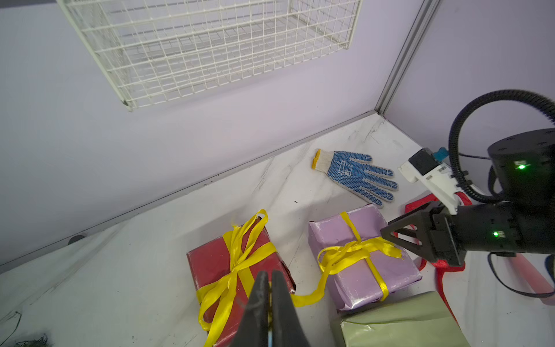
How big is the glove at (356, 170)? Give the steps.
Actual size: about 19.4 cm
Edges: (319, 149), (384, 187)
Size in pixels = sqrt((384 - 319)^2 + (187 - 149)^2) = 75 px
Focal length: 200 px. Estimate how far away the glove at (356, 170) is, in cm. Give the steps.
Depth = focal length * actual size / size in pixels = 200 * 19.4 / 75 = 51.7 cm
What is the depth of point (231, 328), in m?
0.270
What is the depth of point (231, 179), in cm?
51.3
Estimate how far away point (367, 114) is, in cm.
71.8
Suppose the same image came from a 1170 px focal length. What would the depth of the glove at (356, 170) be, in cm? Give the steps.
Depth = focal length * actual size / size in pixels = 1170 * 19.4 / 75 = 302.6 cm
